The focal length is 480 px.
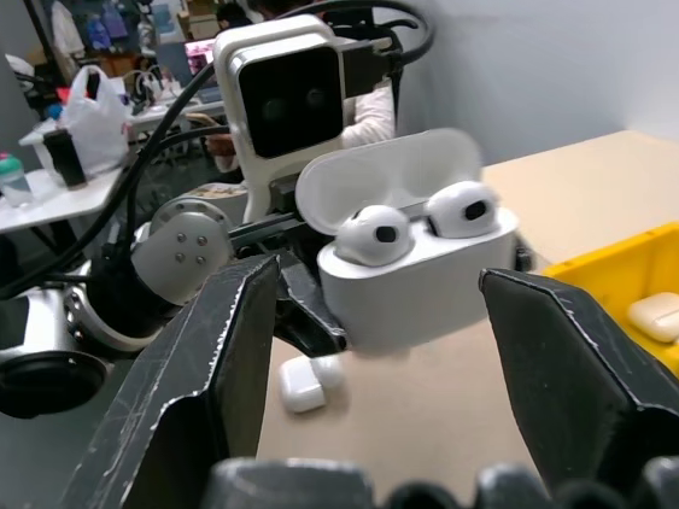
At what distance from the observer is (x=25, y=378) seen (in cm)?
27.6

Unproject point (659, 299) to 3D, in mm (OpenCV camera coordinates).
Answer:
(258, 37, 377)

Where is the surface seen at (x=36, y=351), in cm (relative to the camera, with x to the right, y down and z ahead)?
(-17.5, 5.6, 27.6)

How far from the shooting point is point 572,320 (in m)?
0.069

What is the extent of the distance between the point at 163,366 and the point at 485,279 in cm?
6.7

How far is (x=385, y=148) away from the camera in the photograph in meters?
0.171

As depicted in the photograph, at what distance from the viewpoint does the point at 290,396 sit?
1.171 ft

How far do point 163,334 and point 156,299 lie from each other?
22.9cm

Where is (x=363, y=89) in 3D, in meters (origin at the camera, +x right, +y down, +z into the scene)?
(0.010, -0.069, 0.197)

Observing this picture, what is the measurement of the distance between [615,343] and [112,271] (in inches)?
10.61

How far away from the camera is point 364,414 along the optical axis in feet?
1.105

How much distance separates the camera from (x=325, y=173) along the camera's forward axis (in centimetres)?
17.0

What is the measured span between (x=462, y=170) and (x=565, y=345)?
0.104m

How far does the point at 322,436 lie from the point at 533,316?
0.273 meters

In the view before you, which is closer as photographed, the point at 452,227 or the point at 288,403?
the point at 452,227

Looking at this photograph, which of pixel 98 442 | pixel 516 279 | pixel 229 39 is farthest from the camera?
pixel 229 39

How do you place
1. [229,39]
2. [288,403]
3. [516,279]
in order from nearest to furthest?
1. [516,279]
2. [229,39]
3. [288,403]

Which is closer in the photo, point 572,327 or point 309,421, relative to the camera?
point 572,327

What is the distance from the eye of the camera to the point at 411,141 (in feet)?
0.559

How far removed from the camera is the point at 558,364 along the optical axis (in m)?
0.071

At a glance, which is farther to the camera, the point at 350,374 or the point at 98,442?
the point at 350,374

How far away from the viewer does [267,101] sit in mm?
177

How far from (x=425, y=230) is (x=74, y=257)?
0.232 meters
